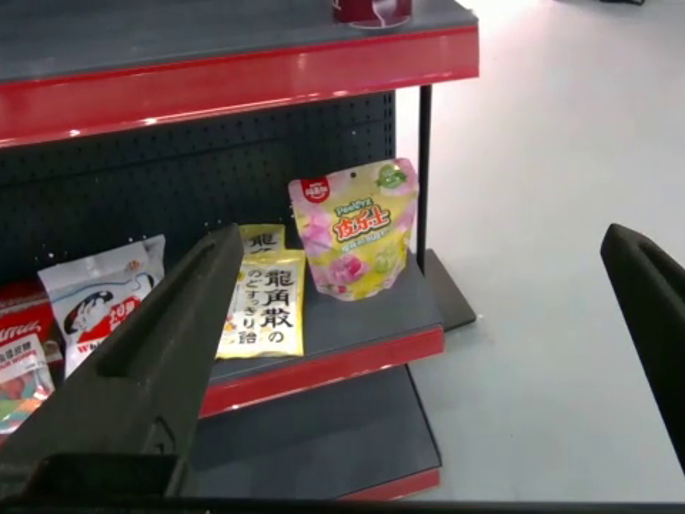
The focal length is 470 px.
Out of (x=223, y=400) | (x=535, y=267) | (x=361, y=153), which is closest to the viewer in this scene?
(x=223, y=400)

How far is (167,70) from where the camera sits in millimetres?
342

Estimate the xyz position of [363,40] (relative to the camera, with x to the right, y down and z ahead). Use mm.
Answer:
(17, -163, 357)

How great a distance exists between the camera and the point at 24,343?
0.667m

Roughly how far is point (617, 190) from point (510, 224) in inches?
18.76

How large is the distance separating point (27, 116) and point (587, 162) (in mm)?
1848

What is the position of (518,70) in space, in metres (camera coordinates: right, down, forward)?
(0.847, -0.890, 2.189)

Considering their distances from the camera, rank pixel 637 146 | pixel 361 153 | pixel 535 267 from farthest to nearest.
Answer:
1. pixel 637 146
2. pixel 535 267
3. pixel 361 153

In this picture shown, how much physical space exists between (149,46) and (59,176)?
1.523 ft

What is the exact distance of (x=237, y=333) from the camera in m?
0.670

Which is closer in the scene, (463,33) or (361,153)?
(463,33)

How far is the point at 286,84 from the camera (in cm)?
36.0

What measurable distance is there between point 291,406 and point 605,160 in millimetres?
1513

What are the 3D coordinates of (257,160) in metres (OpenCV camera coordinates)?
(-0.134, -0.155, 0.783)

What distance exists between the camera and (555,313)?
129.5 cm

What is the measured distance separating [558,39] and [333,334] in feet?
7.992

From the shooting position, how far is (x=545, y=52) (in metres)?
2.318

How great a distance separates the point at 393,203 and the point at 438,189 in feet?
3.537

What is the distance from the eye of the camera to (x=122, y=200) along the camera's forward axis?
2.555 feet

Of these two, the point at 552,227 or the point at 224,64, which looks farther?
the point at 552,227

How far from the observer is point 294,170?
2.646 ft

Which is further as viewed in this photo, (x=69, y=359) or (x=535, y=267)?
(x=535, y=267)

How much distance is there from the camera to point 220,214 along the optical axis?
829 mm
